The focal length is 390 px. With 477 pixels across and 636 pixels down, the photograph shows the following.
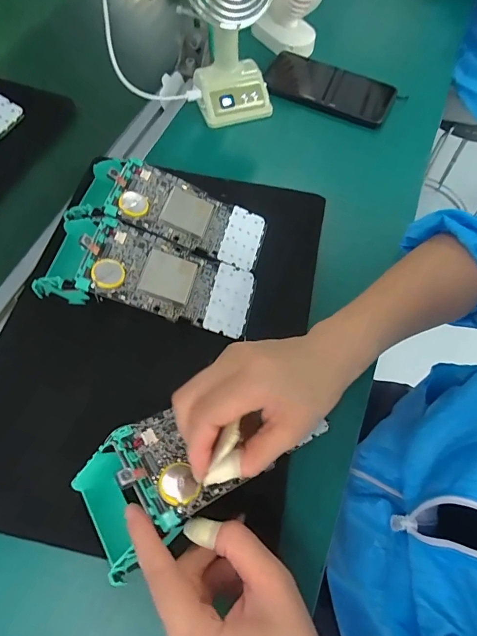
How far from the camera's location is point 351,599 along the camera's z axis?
352mm

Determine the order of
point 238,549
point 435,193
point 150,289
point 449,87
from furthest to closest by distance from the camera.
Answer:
1. point 435,193
2. point 449,87
3. point 150,289
4. point 238,549

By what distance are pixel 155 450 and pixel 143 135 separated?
42.9 cm

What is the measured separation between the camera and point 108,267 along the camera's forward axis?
1.022ft

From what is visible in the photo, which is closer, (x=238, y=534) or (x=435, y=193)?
(x=238, y=534)

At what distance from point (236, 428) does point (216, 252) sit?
0.18m

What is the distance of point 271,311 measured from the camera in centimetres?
37.3

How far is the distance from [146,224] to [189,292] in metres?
0.07

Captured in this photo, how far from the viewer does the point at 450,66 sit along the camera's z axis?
0.81m

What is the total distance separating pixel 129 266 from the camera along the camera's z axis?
1.047 feet

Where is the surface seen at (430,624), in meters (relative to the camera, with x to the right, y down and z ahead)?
(0.120, 0.193, 0.243)

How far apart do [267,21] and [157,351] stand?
47.1 cm

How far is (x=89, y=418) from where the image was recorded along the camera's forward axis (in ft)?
1.15

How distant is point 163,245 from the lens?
0.33m

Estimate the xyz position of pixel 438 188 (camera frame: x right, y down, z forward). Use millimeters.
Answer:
(776, -504, 1498)

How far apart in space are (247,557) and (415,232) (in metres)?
0.28

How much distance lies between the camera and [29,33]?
855 mm

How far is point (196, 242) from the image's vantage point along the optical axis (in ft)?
1.14

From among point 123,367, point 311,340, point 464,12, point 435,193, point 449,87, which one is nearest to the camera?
point 311,340

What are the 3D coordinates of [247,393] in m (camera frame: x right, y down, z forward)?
(0.005, 0.041, 0.212)

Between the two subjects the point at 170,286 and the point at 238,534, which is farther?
the point at 170,286

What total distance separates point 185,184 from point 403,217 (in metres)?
0.62

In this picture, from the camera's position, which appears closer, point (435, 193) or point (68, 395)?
point (68, 395)
